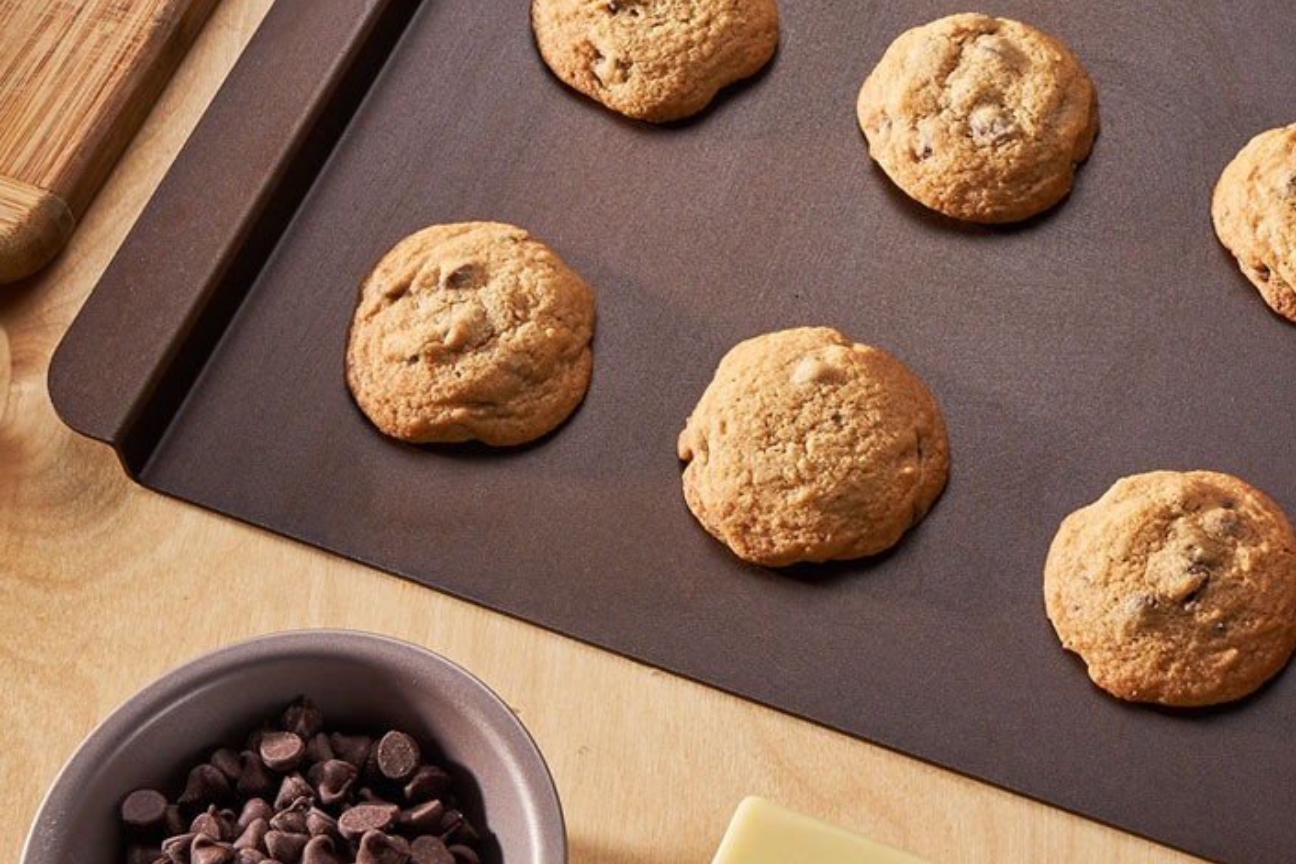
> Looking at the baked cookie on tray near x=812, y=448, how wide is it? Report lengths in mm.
67
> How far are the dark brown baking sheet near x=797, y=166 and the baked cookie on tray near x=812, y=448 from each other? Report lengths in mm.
90
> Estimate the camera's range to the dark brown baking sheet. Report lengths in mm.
848
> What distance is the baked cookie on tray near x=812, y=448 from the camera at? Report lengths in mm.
790
